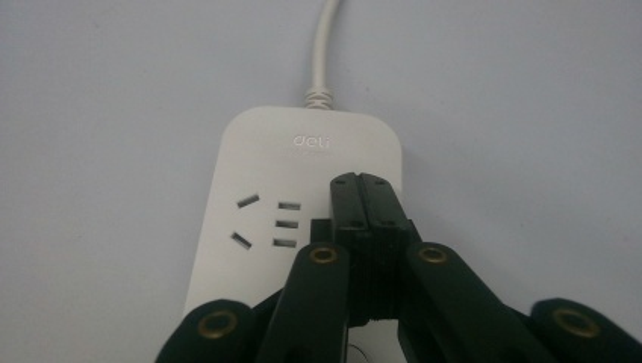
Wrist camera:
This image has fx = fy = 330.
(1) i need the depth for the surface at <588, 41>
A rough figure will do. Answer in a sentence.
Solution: The camera is 19 centimeters from the surface at <588, 41>.
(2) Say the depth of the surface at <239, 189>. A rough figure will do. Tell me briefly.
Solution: 12 centimeters.
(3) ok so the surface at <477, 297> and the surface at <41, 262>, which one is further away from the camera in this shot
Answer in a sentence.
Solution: The surface at <41, 262> is farther.
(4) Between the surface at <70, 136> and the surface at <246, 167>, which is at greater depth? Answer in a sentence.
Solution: The surface at <70, 136> lies farther out.
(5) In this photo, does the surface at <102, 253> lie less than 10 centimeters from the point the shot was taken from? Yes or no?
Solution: no
